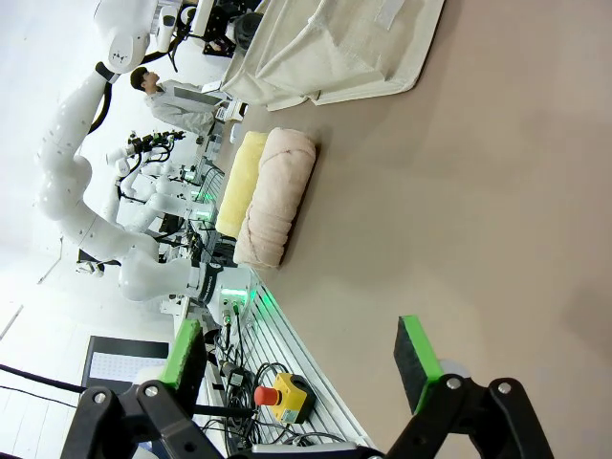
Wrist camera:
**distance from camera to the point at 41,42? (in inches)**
Approximately 130.1 inches

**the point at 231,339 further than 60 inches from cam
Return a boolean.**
False

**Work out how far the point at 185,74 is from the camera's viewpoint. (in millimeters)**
Approximately 4436 millimeters

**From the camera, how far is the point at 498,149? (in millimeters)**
Approximately 227 millimeters

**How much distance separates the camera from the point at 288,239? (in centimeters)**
Approximately 52.9 centimeters

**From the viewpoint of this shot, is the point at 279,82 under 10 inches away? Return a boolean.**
False

